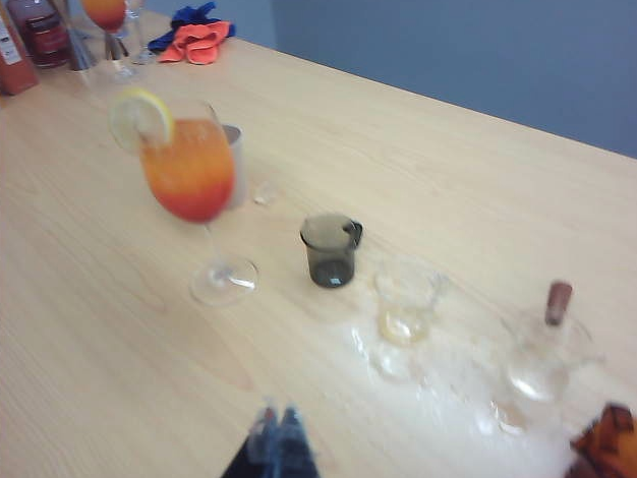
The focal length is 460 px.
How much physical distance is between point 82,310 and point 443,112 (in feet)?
1.971

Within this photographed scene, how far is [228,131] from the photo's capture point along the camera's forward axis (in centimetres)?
58.6

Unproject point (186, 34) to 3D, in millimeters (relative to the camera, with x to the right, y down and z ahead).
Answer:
(-290, -452, 1027)

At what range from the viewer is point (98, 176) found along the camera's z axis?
69.1 cm

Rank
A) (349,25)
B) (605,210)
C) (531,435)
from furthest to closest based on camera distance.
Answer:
(349,25)
(605,210)
(531,435)

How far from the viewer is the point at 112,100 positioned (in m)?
0.890

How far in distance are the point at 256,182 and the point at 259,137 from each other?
12.5cm

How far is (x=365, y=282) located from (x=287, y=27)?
2316 millimetres

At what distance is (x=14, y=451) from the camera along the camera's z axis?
15.19 inches

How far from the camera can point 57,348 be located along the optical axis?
1.517 feet

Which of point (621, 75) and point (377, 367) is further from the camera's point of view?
point (621, 75)

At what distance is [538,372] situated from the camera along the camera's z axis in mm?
401

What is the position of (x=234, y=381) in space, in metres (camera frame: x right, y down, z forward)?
(-0.075, 0.128, 0.418)

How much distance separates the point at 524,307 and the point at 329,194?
0.279 m

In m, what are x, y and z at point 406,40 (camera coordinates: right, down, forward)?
(0.369, -0.835, 1.939)

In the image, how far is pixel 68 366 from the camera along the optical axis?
0.445 metres

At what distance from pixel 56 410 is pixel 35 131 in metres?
0.588

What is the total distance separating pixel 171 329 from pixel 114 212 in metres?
0.235

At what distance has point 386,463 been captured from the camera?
0.355m

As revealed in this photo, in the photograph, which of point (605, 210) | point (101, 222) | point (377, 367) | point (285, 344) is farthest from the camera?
point (101, 222)

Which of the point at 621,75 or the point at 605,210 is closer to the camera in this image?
the point at 605,210

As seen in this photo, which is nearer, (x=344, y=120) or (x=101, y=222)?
(x=101, y=222)

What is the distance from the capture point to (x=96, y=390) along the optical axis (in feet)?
1.390
